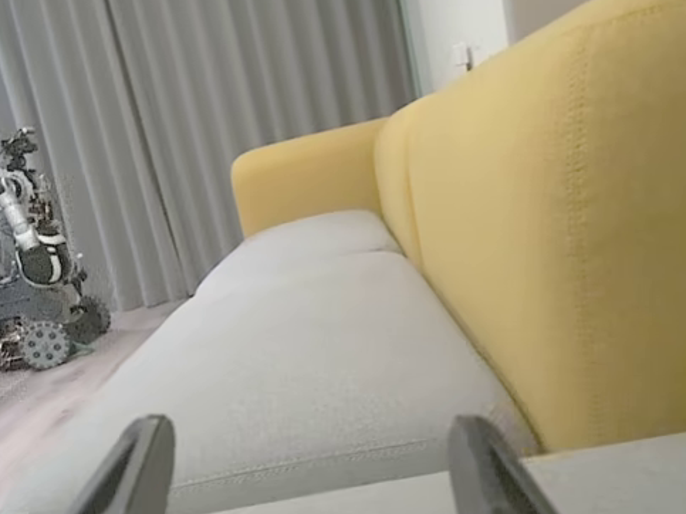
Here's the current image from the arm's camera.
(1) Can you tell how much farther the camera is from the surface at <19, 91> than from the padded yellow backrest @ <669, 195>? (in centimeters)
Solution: 323
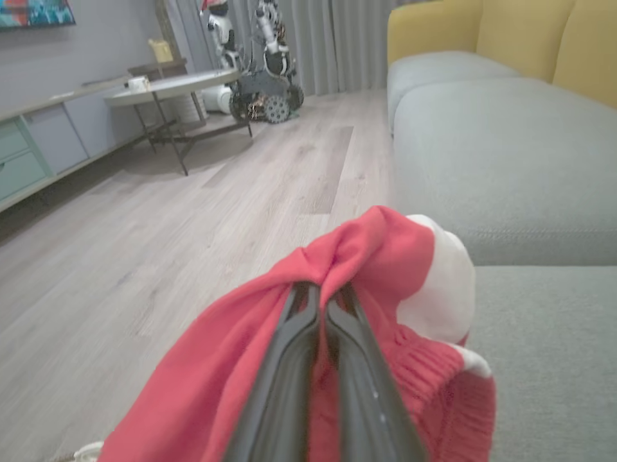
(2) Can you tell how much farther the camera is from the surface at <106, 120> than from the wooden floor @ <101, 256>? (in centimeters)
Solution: 75
